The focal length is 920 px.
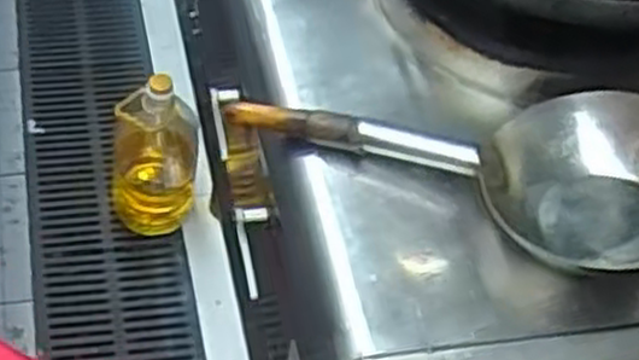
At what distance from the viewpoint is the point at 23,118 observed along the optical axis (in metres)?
1.905

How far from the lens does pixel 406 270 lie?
861mm

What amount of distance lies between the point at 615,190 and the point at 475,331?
21.3 cm

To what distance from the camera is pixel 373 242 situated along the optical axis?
86.9cm

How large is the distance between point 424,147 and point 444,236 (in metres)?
0.084

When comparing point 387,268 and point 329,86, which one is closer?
point 387,268

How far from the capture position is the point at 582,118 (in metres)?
0.925

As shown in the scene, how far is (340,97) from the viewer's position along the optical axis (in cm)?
98.4

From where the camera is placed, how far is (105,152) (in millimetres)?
1831

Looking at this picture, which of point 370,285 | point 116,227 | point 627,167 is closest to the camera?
point 370,285

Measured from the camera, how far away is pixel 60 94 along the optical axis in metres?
1.969

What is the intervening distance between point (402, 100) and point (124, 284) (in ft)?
2.940

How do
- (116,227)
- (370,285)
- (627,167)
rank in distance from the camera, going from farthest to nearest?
(116,227), (627,167), (370,285)

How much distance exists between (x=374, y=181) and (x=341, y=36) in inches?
6.82

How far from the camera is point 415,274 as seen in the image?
0.864 meters

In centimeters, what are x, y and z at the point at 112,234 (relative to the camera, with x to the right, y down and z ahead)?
(-40.1, 10.8, 174.8)

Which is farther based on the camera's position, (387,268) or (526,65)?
(526,65)

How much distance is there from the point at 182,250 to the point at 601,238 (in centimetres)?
100.5

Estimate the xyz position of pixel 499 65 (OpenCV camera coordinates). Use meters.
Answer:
(0.179, -0.117, 0.982)

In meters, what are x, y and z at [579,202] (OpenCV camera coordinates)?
(0.236, 0.020, 0.914)

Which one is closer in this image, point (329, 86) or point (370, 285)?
point (370, 285)

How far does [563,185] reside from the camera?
93.3cm

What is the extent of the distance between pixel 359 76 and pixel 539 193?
0.215m
